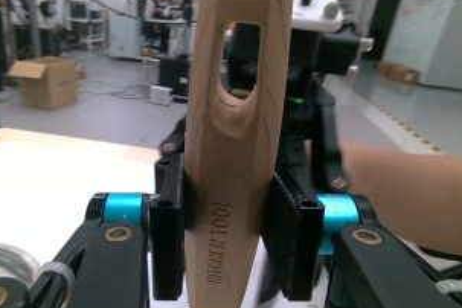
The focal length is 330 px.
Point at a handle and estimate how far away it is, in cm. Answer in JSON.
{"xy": [234, 173], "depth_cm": 8.8}
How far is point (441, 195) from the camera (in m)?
0.276
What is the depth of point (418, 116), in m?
3.405
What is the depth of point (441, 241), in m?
0.286
